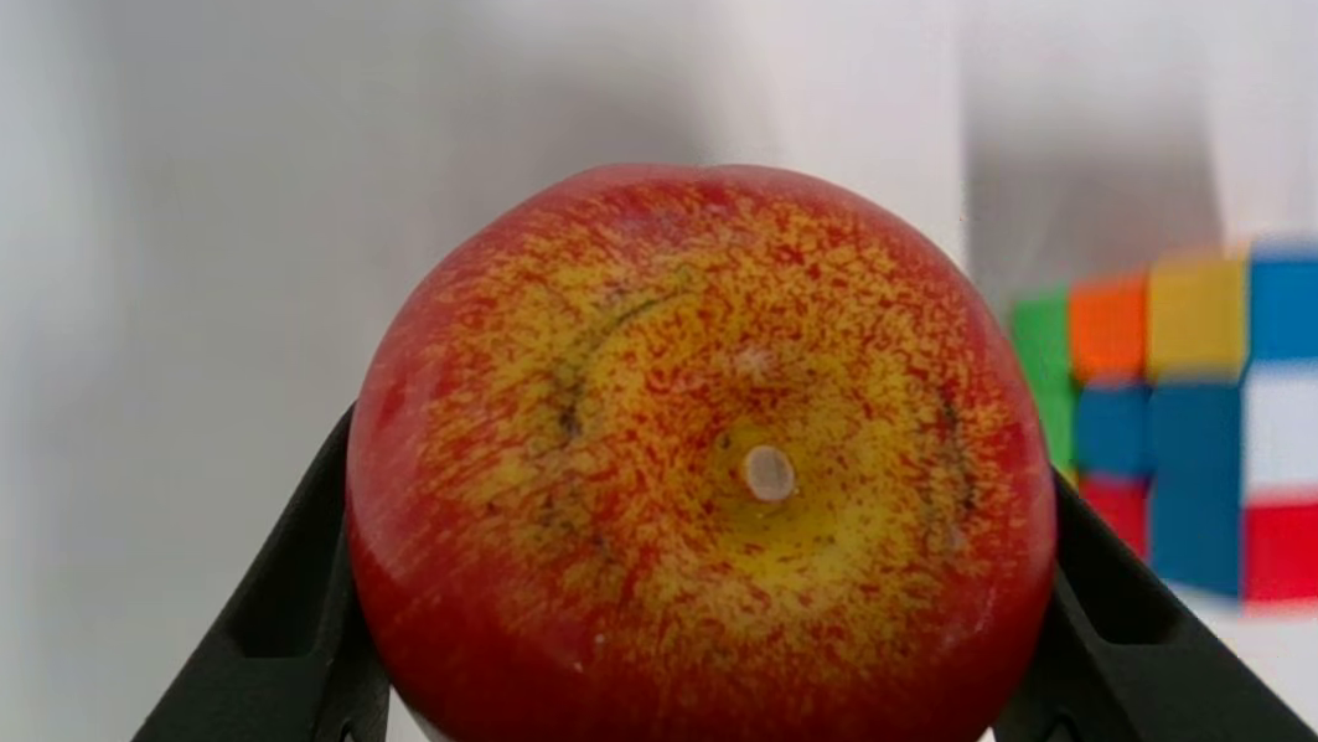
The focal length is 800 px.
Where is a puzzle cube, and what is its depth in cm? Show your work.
Location: (1194, 284)
Edge pixels: (1193, 257), (1198, 377)
Size in the image = √((1198 − 1193)² + (377 − 257)²) = 120 px
Actual size ≈ 1.9 cm
Depth = focal length × actual size / size in the image = 800 × 1.9 / 120 = 12.7 cm
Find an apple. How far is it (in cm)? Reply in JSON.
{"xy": [704, 489], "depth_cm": 7.0}
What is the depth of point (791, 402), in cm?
7.3
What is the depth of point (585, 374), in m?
0.070
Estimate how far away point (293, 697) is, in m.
0.070
